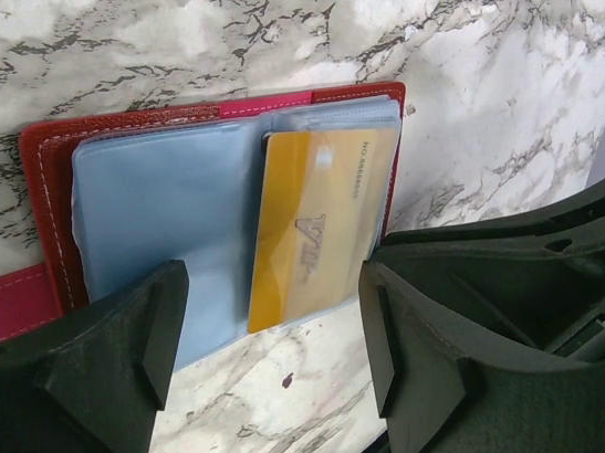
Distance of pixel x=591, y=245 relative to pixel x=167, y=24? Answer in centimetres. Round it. 16
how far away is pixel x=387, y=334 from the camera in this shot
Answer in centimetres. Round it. 11
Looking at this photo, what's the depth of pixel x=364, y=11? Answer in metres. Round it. 0.17
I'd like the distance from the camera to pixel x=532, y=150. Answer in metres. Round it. 0.36
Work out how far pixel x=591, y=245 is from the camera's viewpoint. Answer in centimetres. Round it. 16
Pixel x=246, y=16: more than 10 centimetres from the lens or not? Yes.
